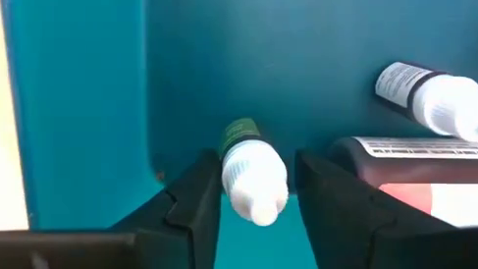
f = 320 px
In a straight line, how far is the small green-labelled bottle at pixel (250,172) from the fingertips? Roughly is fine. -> 3cm.
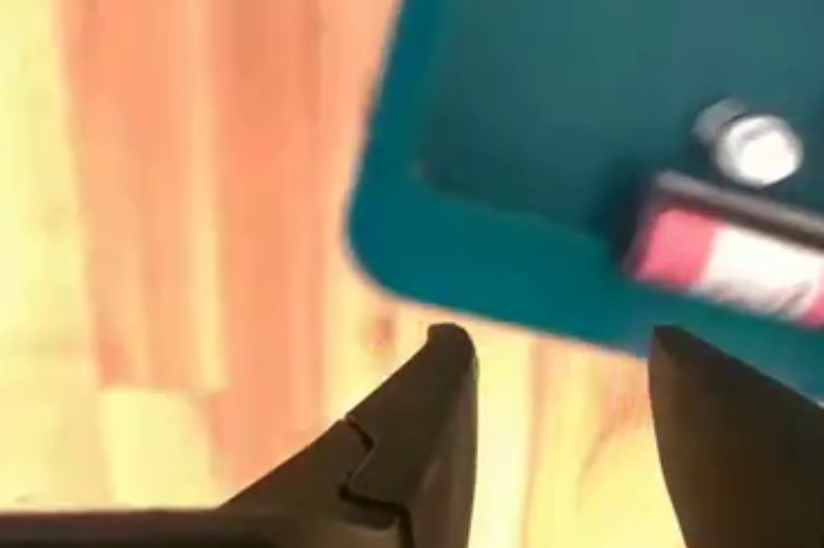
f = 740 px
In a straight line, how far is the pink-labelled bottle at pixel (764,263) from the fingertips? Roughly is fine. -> 13cm.
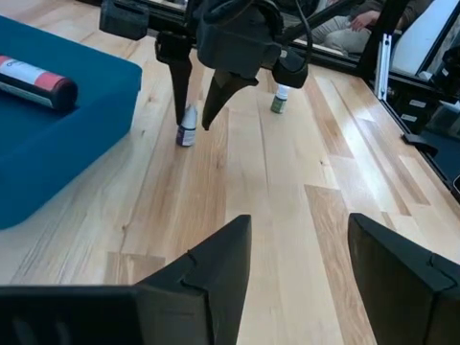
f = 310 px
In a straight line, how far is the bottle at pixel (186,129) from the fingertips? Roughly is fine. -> 25cm.
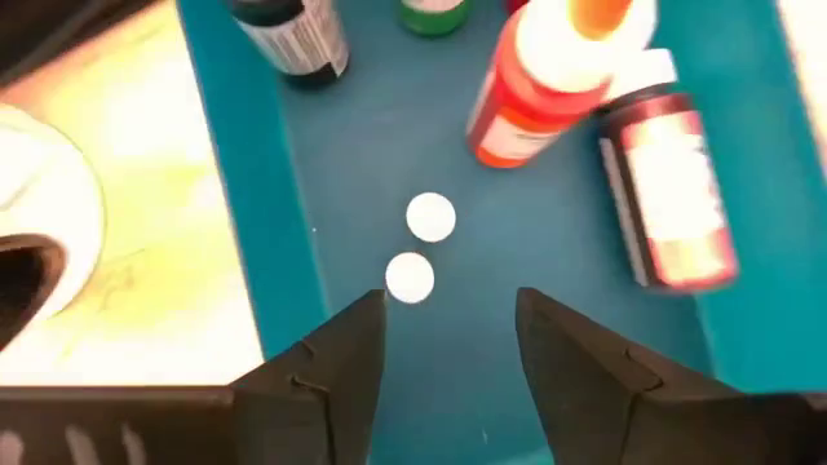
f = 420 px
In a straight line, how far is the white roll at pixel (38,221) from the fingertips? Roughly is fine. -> 19cm.
